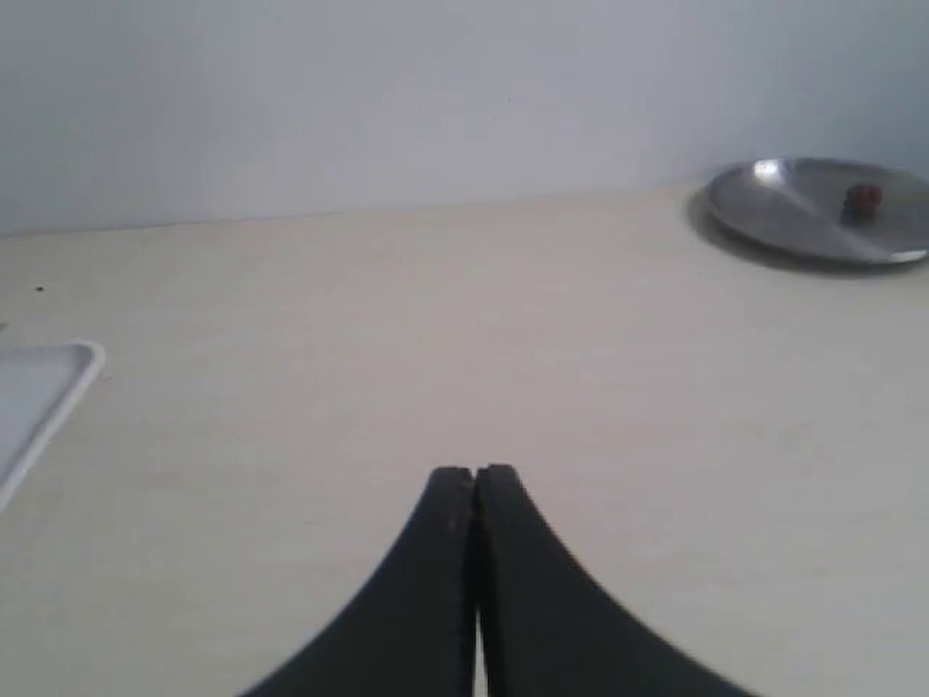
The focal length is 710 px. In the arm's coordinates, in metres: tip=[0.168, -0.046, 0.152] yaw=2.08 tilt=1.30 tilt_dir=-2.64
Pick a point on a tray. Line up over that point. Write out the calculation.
Tray: at (44, 392)
Going straight down, the gripper lands: below the image
Gap right in the image: about -0.250 m
Gap up in the image: about 0.261 m
Image right, in the arm's axes = (cos(yaw), sin(yaw)) = (cos(2.08), sin(2.08)) = (-0.487, 0.873)
Image up, in the arm's axes = (-sin(yaw), cos(yaw)) = (-0.873, -0.487)
Move = gap right * image right + gap up * image up = -0.250 * (-0.487, 0.873) + 0.261 * (-0.873, -0.487) = (-0.106, -0.345) m
New position = tip + move = (0.168, -0.046) + (-0.106, -0.345) = (0.062, -0.391) m
Length of the move = sqrt((-0.106)^2 + (-0.345)^2) = 0.361 m
Lined up to begin with (within 0.02 m)? 0.361 >= 0.02, so no
